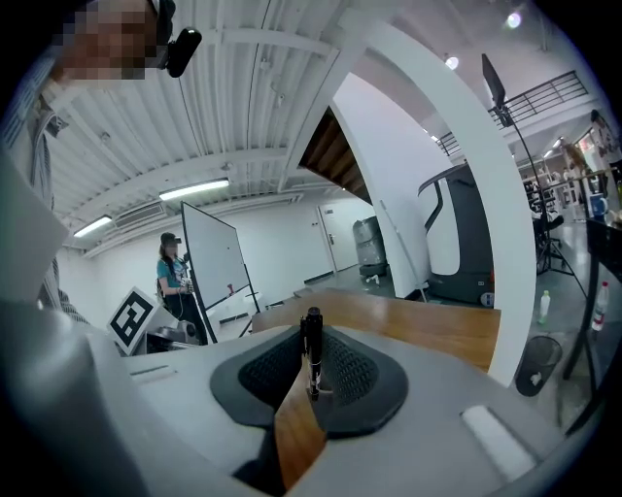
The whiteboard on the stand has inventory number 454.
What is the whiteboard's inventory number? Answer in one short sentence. The whiteboard's inventory number is 454.
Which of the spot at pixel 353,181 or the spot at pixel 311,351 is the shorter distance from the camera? The spot at pixel 311,351.
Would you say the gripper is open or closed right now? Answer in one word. Closed
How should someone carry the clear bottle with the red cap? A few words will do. Upright, gripped around its body
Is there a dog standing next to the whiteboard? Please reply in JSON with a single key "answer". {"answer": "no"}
